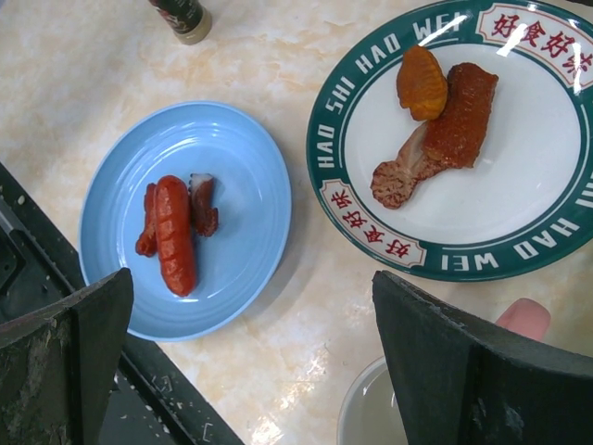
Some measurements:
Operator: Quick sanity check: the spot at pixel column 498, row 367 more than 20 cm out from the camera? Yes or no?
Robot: no
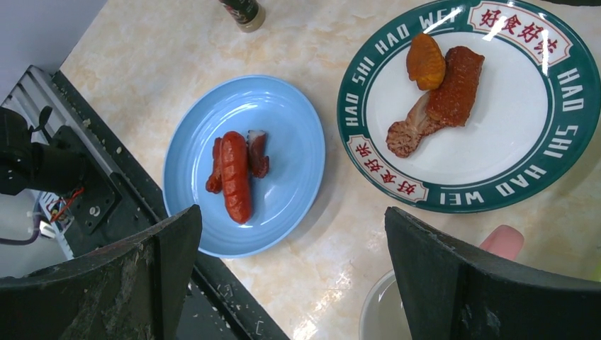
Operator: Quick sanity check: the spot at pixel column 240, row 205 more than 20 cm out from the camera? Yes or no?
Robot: yes
